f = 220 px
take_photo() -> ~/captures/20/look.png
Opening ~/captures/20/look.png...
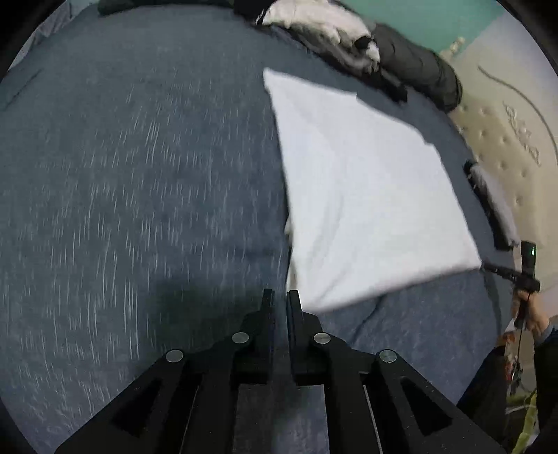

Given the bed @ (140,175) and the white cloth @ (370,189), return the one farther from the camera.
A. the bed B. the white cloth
B.

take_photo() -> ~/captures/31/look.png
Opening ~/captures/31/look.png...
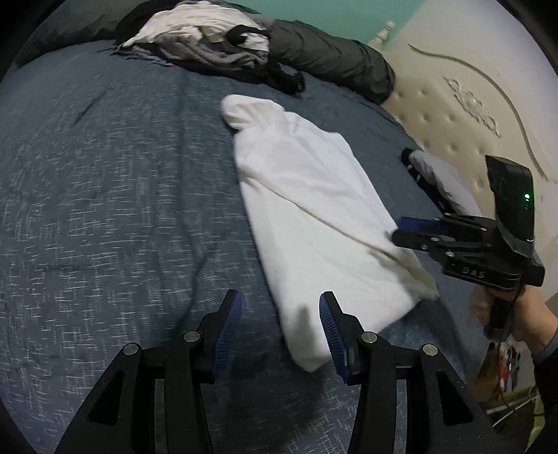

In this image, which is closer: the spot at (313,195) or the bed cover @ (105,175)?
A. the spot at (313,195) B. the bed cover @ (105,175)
B.

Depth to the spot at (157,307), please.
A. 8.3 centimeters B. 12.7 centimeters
B.

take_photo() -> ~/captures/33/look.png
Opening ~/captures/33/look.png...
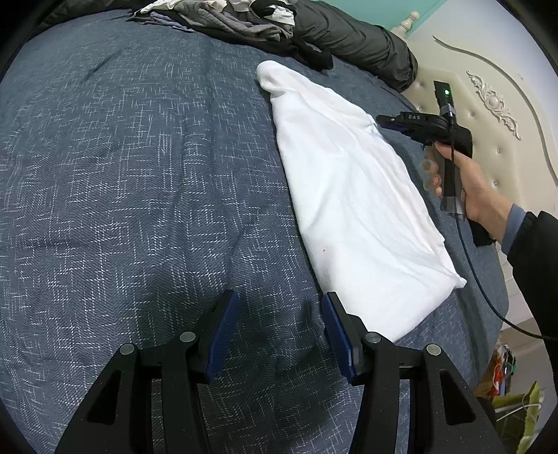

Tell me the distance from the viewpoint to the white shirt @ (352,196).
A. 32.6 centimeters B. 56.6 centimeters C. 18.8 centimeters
C.

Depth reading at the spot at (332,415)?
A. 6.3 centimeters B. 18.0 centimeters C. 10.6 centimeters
C.

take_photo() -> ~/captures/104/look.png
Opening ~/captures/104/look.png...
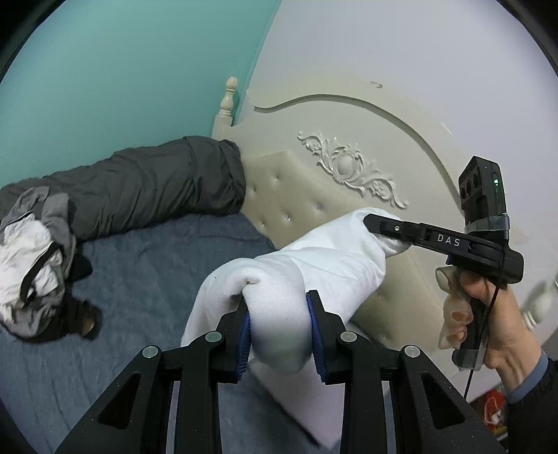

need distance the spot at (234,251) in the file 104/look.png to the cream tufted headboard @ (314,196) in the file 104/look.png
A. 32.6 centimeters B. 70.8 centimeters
A.

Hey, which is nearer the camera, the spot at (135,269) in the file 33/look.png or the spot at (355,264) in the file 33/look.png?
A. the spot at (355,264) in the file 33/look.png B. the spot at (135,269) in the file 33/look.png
B.

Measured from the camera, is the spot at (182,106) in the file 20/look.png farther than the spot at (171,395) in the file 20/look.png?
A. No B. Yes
B.

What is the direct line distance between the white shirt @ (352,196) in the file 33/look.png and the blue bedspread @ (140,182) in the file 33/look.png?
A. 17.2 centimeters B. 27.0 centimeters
A.

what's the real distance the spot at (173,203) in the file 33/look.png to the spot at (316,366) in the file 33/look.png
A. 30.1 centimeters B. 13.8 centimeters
B.

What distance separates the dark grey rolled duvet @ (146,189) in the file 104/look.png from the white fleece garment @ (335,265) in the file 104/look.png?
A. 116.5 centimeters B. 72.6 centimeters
B.

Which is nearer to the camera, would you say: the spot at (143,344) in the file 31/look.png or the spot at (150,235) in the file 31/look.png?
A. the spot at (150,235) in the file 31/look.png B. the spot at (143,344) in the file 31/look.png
B.

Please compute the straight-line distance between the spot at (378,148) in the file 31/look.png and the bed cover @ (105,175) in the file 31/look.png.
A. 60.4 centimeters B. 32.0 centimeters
A.

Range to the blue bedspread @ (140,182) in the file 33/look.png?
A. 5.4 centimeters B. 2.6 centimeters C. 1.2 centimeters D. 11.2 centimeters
D.

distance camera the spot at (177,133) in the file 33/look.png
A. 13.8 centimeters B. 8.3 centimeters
A.

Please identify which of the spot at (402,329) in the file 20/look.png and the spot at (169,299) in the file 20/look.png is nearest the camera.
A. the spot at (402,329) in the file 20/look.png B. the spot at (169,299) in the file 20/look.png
B.

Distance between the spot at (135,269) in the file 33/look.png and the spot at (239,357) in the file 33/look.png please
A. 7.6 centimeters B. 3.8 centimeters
A.

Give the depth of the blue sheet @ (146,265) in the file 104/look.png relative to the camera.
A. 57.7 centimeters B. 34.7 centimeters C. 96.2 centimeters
A.

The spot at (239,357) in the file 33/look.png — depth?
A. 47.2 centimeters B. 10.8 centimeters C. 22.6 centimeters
B.

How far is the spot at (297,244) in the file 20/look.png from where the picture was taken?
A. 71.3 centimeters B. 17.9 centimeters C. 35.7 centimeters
B.

